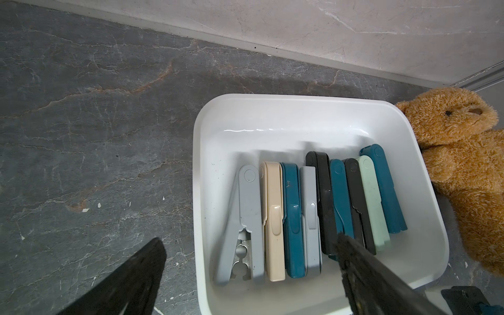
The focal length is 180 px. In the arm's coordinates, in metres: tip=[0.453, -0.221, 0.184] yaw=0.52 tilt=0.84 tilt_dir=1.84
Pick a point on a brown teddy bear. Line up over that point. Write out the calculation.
Brown teddy bear: pixel (452, 119)
Where the gripper would land: (221, 230)
Error right in the picture ≈ 0.393 m
Error up in the picture ≈ 0.165 m
Picture right, in the arm's axes = (cos(yaw), sin(yaw)) = (cos(0.52), sin(0.52)) = (0.868, 0.497)
Picture up, in the arm's axes = (-sin(yaw), cos(yaw)) = (-0.497, 0.868)
Move = error right * picture right + error up * picture up = 0.393 * (0.868, 0.497) + 0.165 * (-0.497, 0.868) = (0.259, 0.339) m
Goal = tip + move = (0.453, -0.221) + (0.259, 0.339) = (0.712, 0.118) m
Distance to move = sqrt(0.259^2 + 0.339^2) = 0.427 m
Lined up before moving (within 0.02 m)? 0.427 >= 0.02, so no
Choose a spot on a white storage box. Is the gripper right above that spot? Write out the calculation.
White storage box: pixel (249, 128)
Where the gripper would land: (221, 230)
Error right in the picture ≈ 0.038 m
Error up in the picture ≈ 0.142 m
Picture right, in the arm's axes = (cos(yaw), sin(yaw)) = (cos(0.52), sin(0.52)) = (0.868, 0.497)
Picture up, in the arm's axes = (-sin(yaw), cos(yaw)) = (-0.497, 0.868)
Move = error right * picture right + error up * picture up = 0.038 * (0.868, 0.497) + 0.142 * (-0.497, 0.868) = (-0.038, 0.142) m
Goal = tip + move = (0.453, -0.221) + (-0.038, 0.142) = (0.415, -0.079) m
Distance to move = sqrt((-0.038)^2 + 0.142^2) = 0.147 m
Lined up (within 0.02 m)? 0.147 >= 0.02, so no
